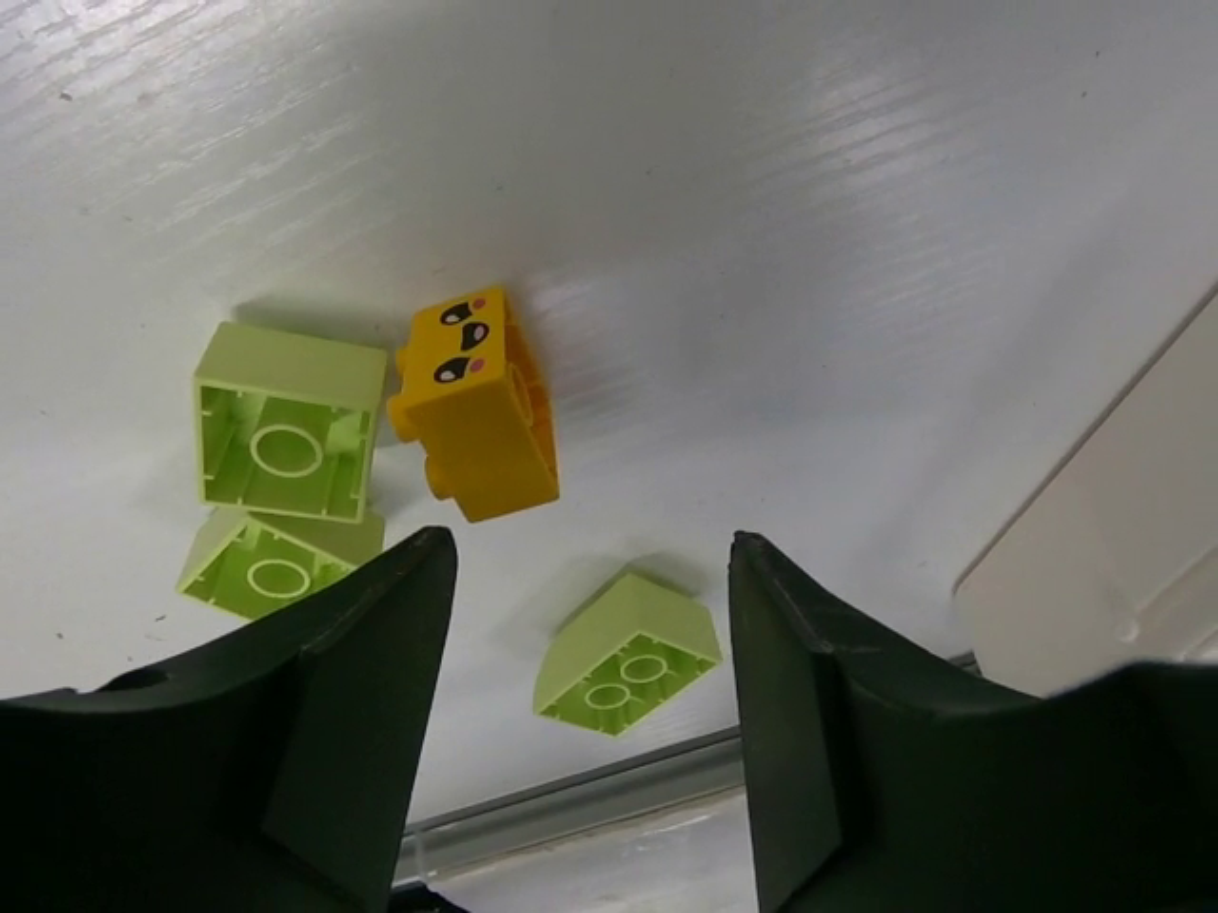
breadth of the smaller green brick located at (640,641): 37 millimeters
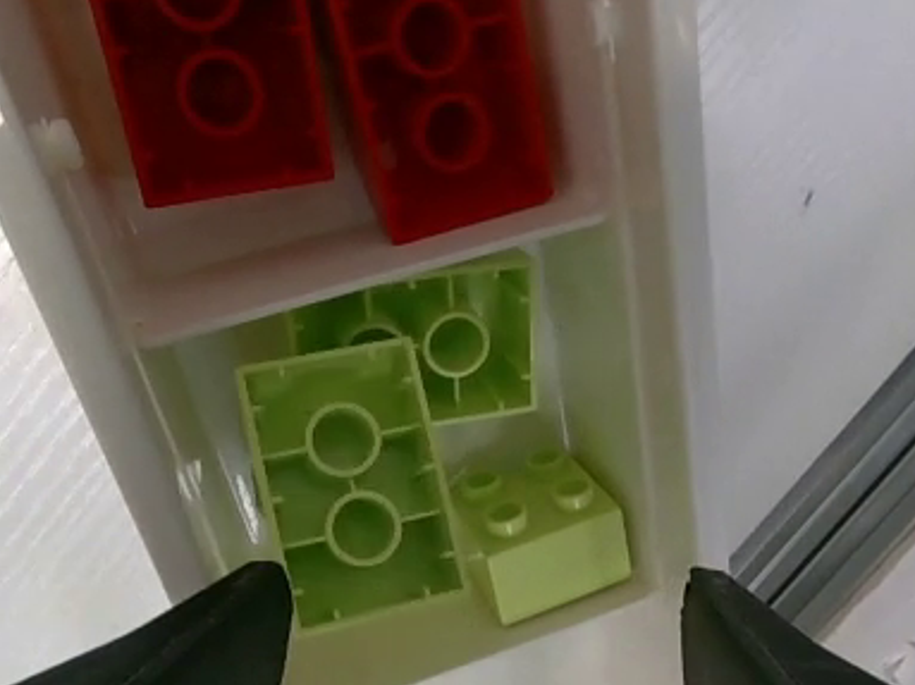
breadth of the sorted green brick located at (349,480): 32 millimeters
